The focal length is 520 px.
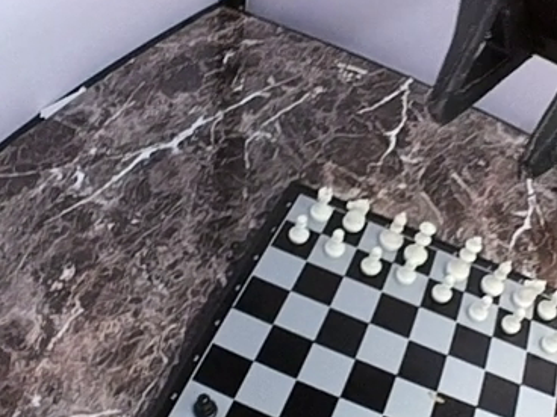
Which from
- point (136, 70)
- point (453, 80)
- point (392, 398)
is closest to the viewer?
point (453, 80)

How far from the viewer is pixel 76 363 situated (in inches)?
13.55

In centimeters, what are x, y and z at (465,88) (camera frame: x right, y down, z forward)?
(8.1, -5.4, 21.5)

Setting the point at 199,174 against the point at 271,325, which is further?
the point at 199,174

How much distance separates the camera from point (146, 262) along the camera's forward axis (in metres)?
0.410

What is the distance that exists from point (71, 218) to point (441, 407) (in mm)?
336

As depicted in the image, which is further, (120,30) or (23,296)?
(120,30)

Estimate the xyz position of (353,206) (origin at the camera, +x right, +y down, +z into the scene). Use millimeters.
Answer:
(60, -2, 416)

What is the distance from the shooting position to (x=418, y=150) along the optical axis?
53.6 centimetres

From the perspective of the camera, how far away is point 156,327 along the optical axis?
37.1 cm

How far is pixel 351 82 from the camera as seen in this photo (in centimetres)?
61.1

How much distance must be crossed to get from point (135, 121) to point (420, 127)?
12.13 inches

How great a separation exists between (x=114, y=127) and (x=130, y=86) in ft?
0.244

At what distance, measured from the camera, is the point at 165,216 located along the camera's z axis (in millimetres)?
442

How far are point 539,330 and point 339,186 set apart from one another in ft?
0.731

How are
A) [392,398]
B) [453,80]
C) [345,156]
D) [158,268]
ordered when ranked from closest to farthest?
[453,80]
[392,398]
[158,268]
[345,156]

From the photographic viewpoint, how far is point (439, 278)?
1.321ft

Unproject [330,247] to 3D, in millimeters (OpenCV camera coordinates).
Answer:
(41, 31, 410)

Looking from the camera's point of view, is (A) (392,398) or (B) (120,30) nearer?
(A) (392,398)

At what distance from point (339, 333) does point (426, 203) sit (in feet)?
0.599

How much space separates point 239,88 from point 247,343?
0.324 m

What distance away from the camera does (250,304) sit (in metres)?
0.372

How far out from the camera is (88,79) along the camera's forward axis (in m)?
0.596
